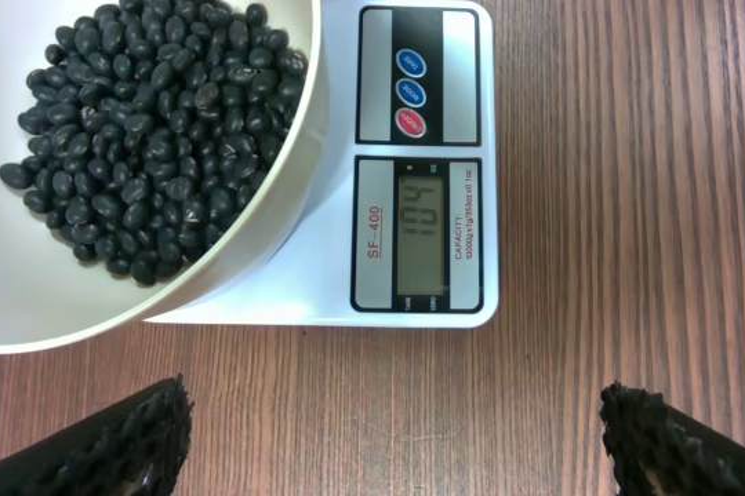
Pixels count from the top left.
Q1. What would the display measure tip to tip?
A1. close to 2.0 inches

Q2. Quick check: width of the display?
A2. Around 0.8 inches, I'd say.

